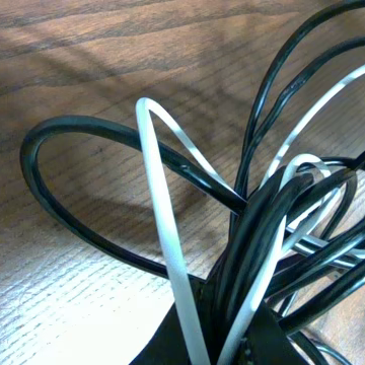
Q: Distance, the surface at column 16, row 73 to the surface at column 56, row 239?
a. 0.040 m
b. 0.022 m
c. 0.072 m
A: c
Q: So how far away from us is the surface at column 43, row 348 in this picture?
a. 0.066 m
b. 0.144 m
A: b
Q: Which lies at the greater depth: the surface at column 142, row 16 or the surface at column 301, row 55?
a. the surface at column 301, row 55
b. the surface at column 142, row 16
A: a
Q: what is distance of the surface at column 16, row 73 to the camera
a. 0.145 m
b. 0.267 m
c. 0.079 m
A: a
